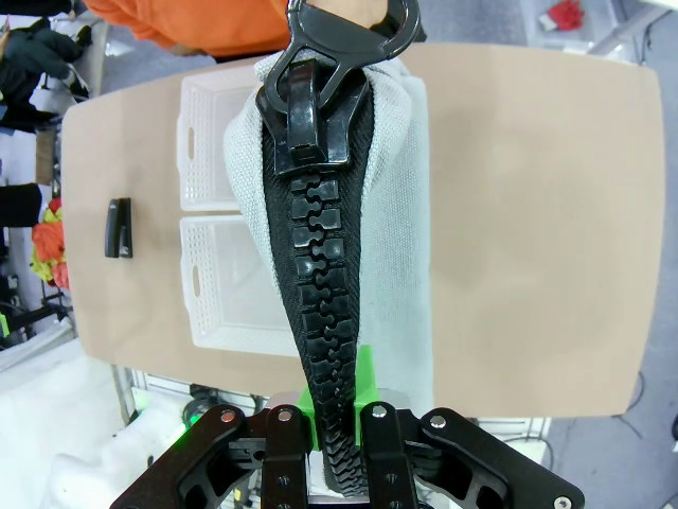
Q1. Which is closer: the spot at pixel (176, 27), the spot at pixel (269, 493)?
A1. the spot at pixel (269, 493)

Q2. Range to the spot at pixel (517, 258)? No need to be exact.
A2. 21 inches

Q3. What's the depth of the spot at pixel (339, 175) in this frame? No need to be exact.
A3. 4 inches

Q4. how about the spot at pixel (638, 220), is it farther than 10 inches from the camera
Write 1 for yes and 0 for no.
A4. 1

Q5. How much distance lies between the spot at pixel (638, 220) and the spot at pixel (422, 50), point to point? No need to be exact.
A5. 17 inches

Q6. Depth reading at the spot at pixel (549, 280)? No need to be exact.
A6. 21 inches

